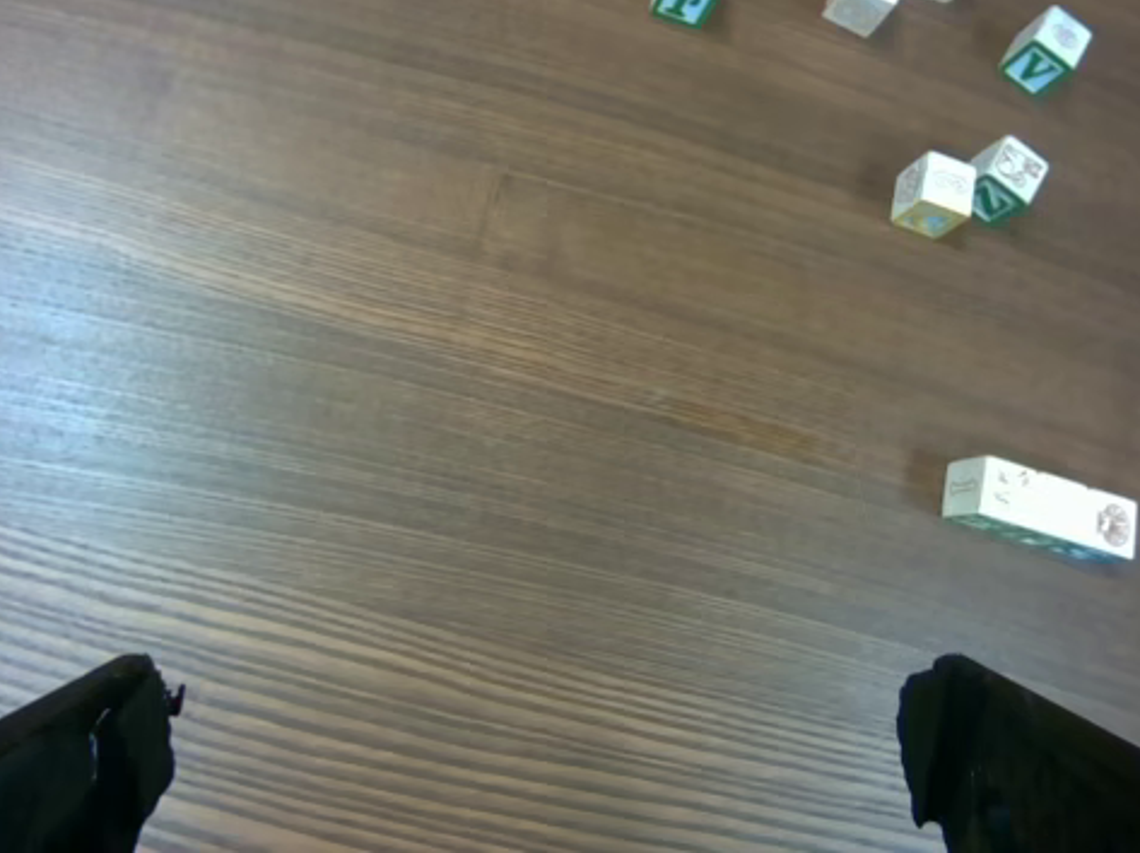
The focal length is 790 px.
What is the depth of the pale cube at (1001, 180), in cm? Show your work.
Real span ≈ 3.8 cm
Opposite edges: (978, 156), (1027, 206)
Span in the image = √((1027 − 978)² + (206 − 156)²) = 70 px
Distance = focal length × real span ÷ span in the image = 790 × 3.8 ÷ 70 = 42.9 cm
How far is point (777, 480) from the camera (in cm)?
39.0
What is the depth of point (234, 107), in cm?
37.5
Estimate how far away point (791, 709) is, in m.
0.368
